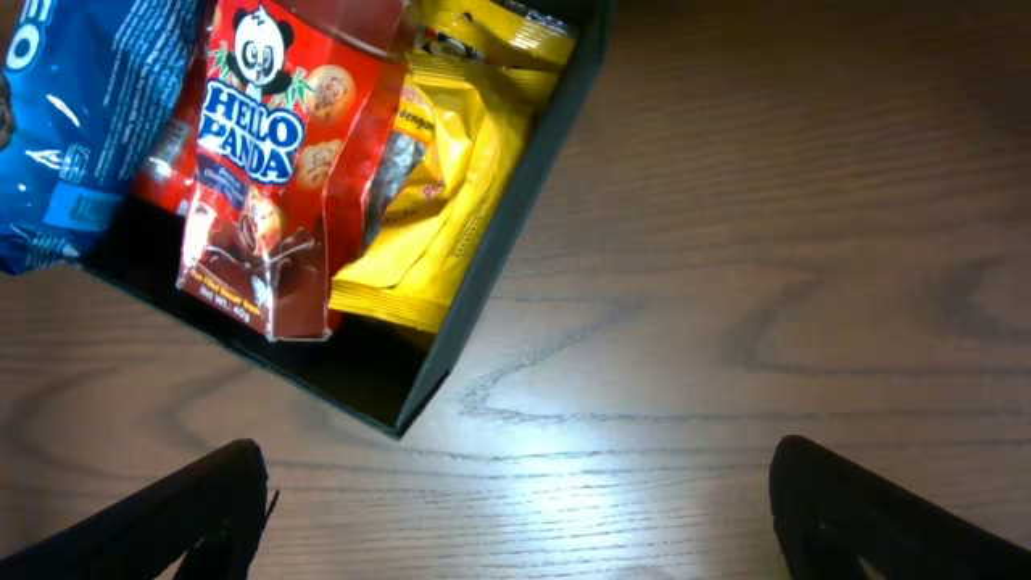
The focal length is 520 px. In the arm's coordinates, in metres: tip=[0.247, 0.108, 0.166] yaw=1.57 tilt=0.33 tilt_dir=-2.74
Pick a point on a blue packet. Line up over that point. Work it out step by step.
Blue packet: at (99, 50)
Spot straight below the gripper: (557, 311)
Offset right in the picture ~ -0.155 m
Offset up in the picture ~ 0.105 m
Picture right, in the arm's axes = (cos(yaw), sin(yaw)) = (cos(1.57), sin(1.57)) = (0.001, 1.000)
Picture up, in the arm's axes = (-sin(yaw), cos(yaw)) = (-1.000, 0.001)
Move = offset right * picture right + offset up * picture up = -0.155 * (0.001, 1.000) + 0.105 * (-1.000, 0.001) = (-0.105, -0.155) m
Target = tip + move = (0.247, 0.108) + (-0.105, -0.155) = (0.142, -0.047) m
Distance to move = sqrt((-0.105)**2 + (-0.155)**2) = 0.187 m
Lined up before moving (within 0.02 m)? 0.187 >= 0.02, so no
